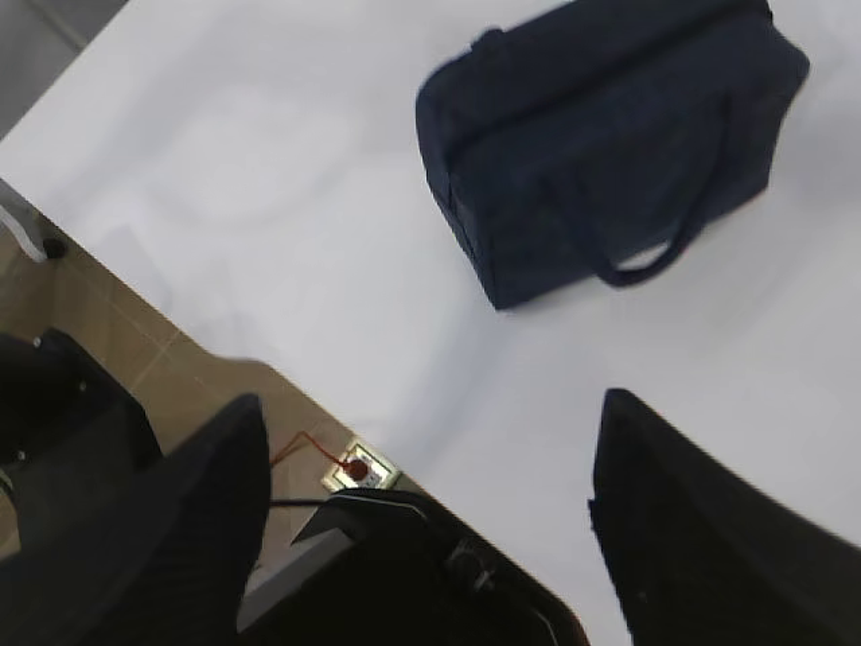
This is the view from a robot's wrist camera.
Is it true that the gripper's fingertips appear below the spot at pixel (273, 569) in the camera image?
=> no
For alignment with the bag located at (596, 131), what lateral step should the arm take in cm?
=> right by 10.4 cm
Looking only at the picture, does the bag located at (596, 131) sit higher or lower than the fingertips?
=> higher
